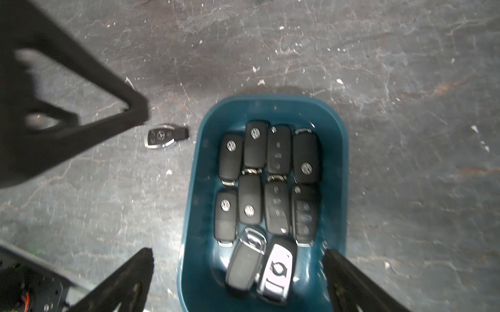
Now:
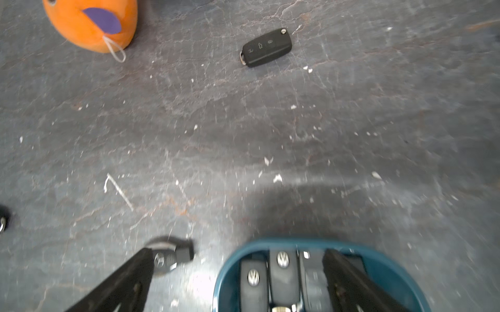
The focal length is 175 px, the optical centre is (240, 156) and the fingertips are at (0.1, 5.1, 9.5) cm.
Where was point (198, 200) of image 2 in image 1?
[196, 98]
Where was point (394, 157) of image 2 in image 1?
[356, 68]
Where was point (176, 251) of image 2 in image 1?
[174, 130]
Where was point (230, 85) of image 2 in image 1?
[232, 9]
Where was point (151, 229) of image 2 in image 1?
[156, 118]
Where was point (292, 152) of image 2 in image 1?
[275, 62]
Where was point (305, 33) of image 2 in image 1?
out of view
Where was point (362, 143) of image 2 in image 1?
[332, 57]
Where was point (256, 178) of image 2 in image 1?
[244, 82]
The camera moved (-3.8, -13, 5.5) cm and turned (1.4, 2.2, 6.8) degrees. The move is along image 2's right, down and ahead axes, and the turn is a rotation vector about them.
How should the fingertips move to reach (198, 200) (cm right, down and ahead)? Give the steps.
Same point in image 1: (196, 98)
Lens distortion: small, but non-square pixels can throw off triangulation
Depth by eye ≈ 23.7 cm
Right of the camera ≈ -5.7 cm
Down from the camera ≈ 5.6 cm
From the fingertips = (right, down, depth) - fingertips = (-5.7, 5.6, 23.7) - (0.1, 5.1, 9.5) = (-5.8, 0.5, 14.2) cm
Between the fingers? no
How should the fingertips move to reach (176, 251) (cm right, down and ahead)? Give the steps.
Same point in image 1: (174, 130)
Lens distortion: small, but non-square pixels can throw off triangulation
Depth by eye ≈ 21.9 cm
Right of the camera ≈ -8.0 cm
Down from the camera ≈ 11.1 cm
From the fingertips = (right, down, depth) - fingertips = (-8.0, 11.1, 21.9) - (0.1, 5.1, 9.5) = (-8.1, 6.0, 12.4) cm
Between the fingers? no
